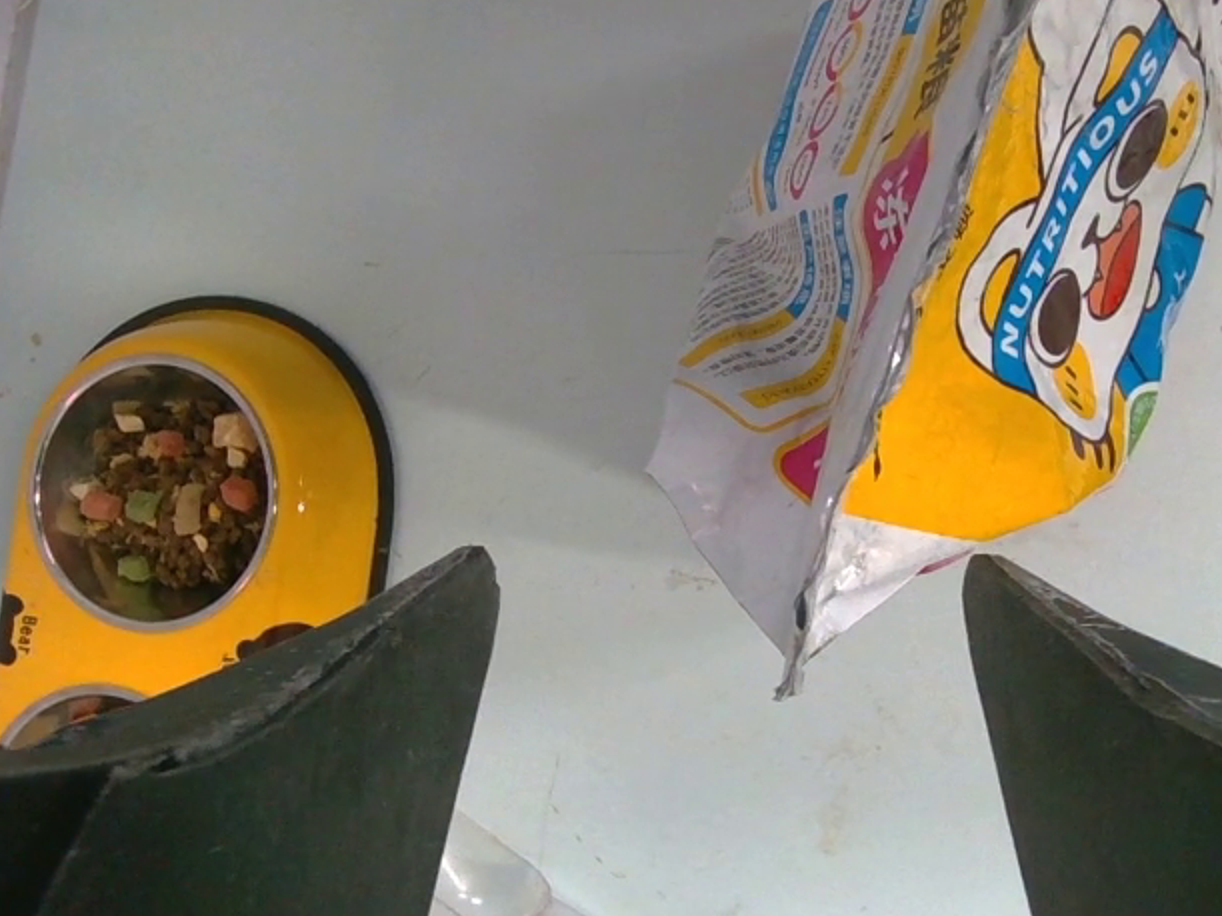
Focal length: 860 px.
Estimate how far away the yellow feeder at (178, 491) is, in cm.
43.4
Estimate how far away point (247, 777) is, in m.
0.075
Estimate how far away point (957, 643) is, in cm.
41.9
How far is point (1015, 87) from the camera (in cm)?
17.5
